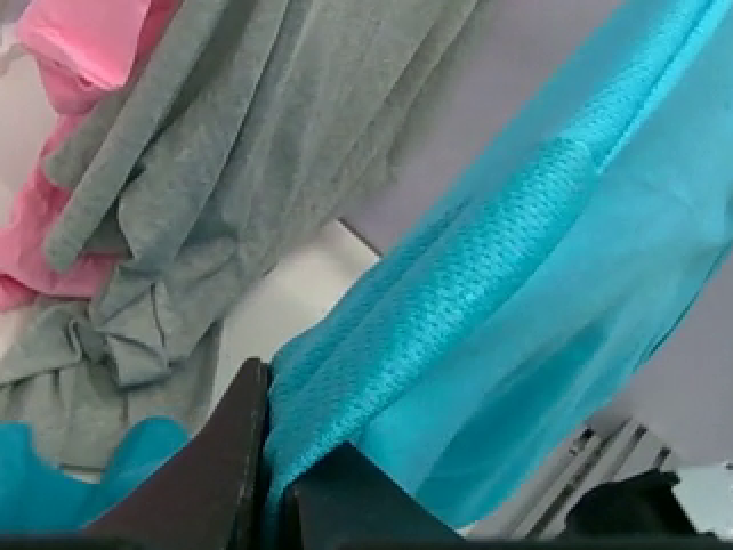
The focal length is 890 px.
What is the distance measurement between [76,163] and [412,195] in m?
0.480

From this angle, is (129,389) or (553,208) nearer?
(553,208)

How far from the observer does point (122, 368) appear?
0.609 metres

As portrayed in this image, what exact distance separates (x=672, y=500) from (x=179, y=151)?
386 mm

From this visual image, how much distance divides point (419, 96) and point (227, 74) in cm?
35.5

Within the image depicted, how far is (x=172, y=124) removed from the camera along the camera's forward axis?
0.555 m

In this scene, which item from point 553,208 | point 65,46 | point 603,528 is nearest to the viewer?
point 553,208

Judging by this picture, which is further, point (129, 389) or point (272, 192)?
point (272, 192)

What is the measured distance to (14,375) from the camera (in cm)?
58.1

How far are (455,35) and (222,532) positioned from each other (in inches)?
29.73

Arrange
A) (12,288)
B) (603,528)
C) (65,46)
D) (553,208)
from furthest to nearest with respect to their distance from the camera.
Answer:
(12,288), (603,528), (65,46), (553,208)

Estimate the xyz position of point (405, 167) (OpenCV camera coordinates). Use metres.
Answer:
(0.040, -0.117, 0.980)

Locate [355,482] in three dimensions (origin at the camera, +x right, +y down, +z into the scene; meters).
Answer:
(-0.001, 0.022, 0.094)

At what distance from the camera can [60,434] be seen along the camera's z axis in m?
0.563

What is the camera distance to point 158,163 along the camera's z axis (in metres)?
0.558

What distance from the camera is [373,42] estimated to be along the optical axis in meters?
0.679

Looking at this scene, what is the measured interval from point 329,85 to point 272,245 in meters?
0.135

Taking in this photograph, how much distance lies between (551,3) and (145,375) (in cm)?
52.7

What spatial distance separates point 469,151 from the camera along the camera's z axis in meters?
0.947

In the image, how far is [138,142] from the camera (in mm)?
540

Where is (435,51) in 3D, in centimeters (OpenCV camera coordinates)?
(5.8, -19.5, 78.4)

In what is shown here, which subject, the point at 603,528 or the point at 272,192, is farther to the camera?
the point at 272,192

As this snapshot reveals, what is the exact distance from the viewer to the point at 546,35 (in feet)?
2.863
